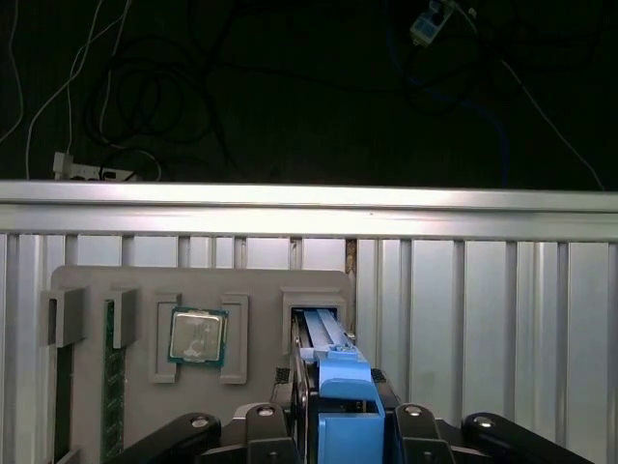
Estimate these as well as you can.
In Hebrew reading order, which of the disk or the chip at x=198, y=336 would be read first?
the disk
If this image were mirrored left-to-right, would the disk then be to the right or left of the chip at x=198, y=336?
left
